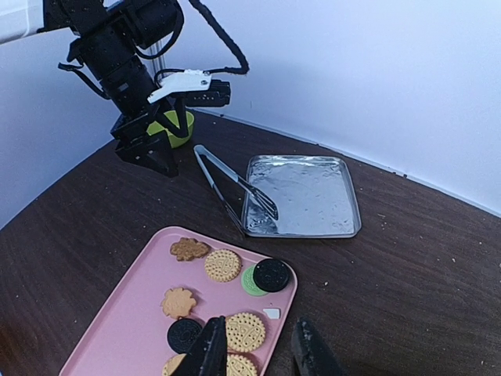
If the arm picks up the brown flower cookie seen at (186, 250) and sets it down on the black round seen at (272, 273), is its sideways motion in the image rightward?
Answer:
Yes
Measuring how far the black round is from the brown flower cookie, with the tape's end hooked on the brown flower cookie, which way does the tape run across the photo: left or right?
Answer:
Right
